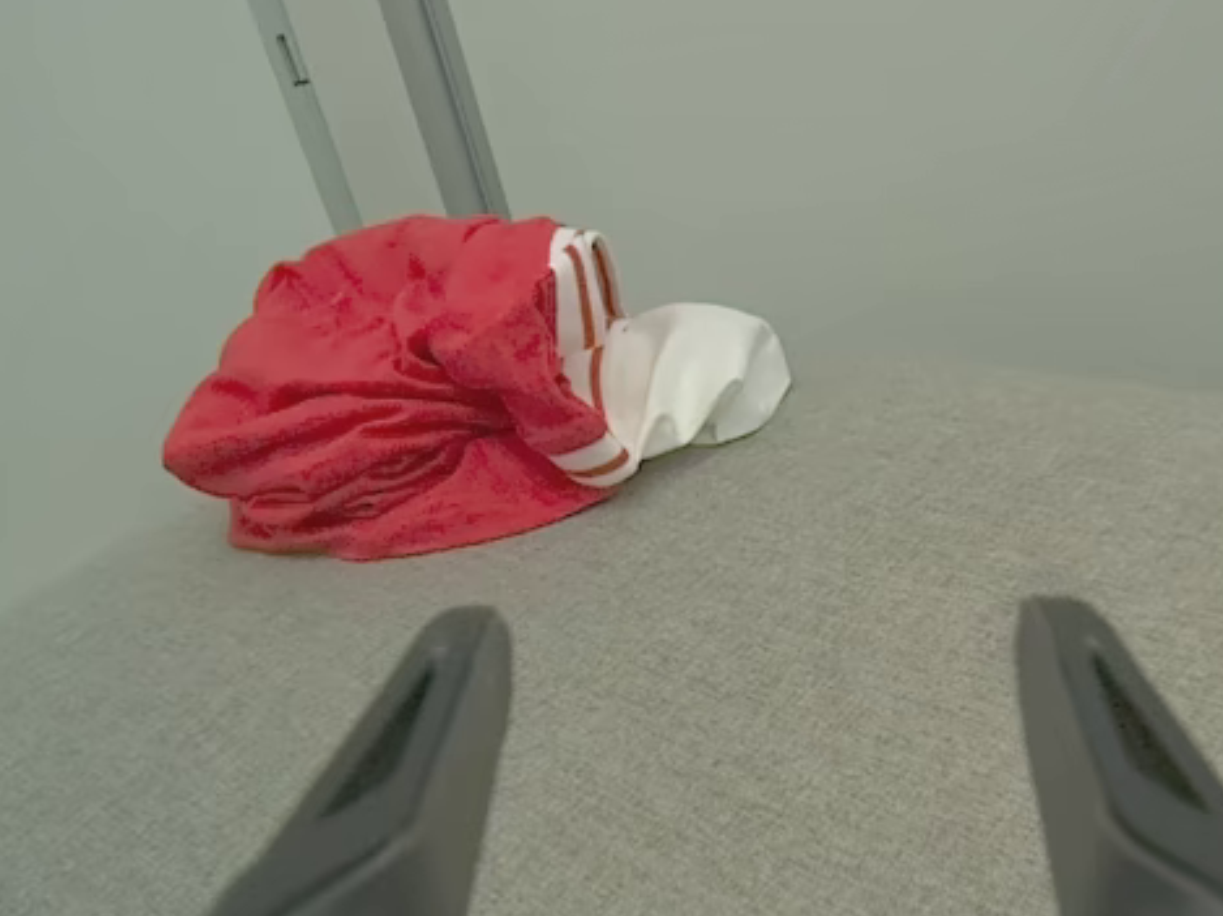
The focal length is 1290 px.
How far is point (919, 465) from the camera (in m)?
0.398
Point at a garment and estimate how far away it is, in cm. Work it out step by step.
Position in the image: (444, 390)
Opposite edges: (169, 434), (750, 318)
Apparent size = sqrt((750 - 169)**2 + (434 - 318)**2) = 592 px
Actual size ~ 20.2 cm
Depth = focal length * actual size / apparent size = 1290 * 20.2 / 592 = 44.0 cm
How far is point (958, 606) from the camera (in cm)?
32.5
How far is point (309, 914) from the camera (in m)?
0.077
